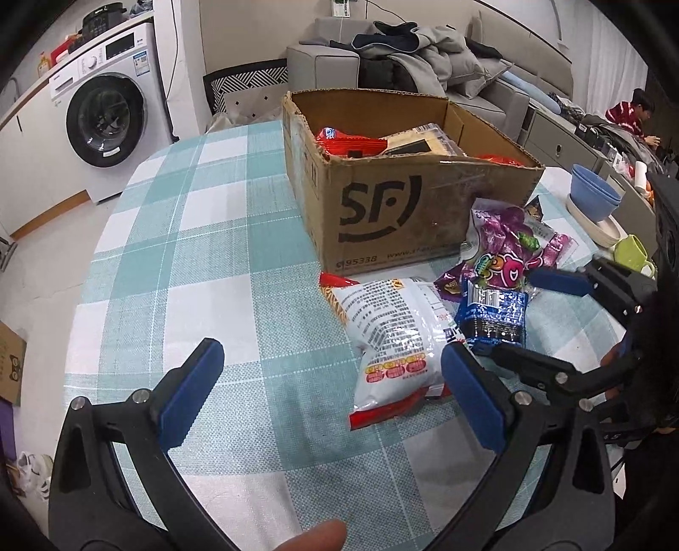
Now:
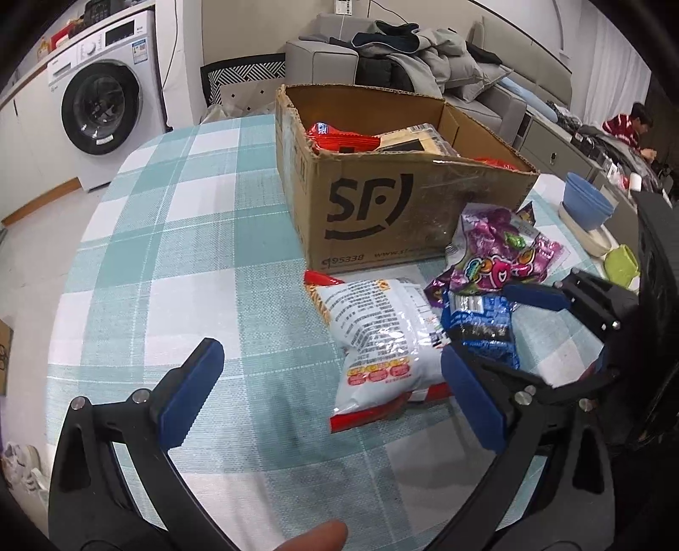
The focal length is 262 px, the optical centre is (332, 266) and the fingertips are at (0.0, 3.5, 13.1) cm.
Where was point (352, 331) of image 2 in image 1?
[369, 329]
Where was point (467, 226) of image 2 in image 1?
[478, 221]
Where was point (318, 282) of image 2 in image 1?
[333, 283]
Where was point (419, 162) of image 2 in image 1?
[426, 164]
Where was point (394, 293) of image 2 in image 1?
[408, 292]
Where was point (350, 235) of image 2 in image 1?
[363, 237]
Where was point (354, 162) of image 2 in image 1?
[363, 166]
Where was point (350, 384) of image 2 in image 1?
[369, 381]
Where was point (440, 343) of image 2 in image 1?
[454, 338]
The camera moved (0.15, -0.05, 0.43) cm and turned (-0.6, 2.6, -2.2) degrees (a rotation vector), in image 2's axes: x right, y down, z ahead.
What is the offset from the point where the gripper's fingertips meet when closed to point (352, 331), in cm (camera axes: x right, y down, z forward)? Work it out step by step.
In image 1: (369, 329)
Lens distortion: small
With the camera's turn undone = (369, 329) rotated by (0.6, -2.6, 2.2) degrees = (355, 327)
Parallax in y = 327 - 331 = -4 px, too small to triangulate
Depth ≈ 13.8 cm
Right of the camera = (x - centre x) × depth / focal length = (352 - 332) × 13.8 / 262 = 1.1 cm
Down from the camera = (y - centre y) × depth / focal length = (331 - 266) × 13.8 / 262 = 3.4 cm
Offset = (right, down, depth) - fingertips = (1.1, 3.4, 13.8) - (0.0, 3.5, 13.1) = (1.1, -0.1, 0.7) cm
Between the fingers? maybe
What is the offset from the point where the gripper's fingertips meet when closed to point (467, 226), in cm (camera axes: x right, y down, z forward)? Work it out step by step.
In image 1: (478, 221)
Lens distortion: too large to triangulate
Depth ≈ 18.6 cm
Right of the camera ≈ 10.7 cm
Down from the camera ≈ -3.2 cm
Offset = (right, down, depth) - fingertips = (10.7, -3.2, 18.6) - (0.0, 3.5, 13.1) = (10.7, -6.7, 5.5) cm
Between the fingers? no
